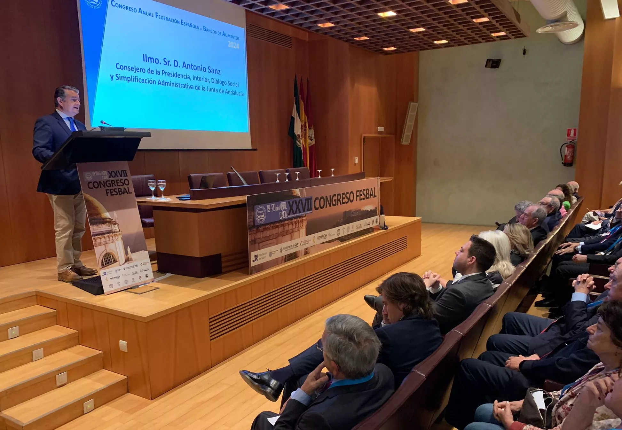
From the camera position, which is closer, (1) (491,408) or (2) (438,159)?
(1) (491,408)

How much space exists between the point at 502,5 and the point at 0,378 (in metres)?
6.74

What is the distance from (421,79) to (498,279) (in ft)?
24.0

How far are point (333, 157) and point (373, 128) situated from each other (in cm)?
110

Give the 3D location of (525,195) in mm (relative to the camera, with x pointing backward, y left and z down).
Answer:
(-8508, -4145, -376)

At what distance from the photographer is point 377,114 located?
862 cm

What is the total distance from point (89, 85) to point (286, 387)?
3.98m

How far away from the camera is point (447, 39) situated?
7.46m

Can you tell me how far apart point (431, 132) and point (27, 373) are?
833 cm

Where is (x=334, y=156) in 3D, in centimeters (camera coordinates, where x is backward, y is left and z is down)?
(-807, -43, -108)

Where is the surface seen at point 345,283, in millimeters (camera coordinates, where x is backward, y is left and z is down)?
(-4816, -381, 751)

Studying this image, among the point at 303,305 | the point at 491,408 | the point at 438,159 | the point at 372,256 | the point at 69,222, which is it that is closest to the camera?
the point at 491,408

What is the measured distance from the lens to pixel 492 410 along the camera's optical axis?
184 centimetres

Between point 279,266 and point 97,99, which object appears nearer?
point 279,266

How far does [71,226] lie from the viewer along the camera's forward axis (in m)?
3.34

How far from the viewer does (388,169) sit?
9.30 metres

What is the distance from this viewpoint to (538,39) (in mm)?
7992

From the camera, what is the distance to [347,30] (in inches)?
271

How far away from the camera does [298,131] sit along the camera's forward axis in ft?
25.2

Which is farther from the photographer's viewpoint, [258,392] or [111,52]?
[111,52]

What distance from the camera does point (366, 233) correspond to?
17.7 feet

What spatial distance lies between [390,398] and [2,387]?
2293mm

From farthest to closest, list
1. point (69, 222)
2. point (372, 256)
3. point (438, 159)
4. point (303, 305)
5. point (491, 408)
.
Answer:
point (438, 159)
point (372, 256)
point (303, 305)
point (69, 222)
point (491, 408)
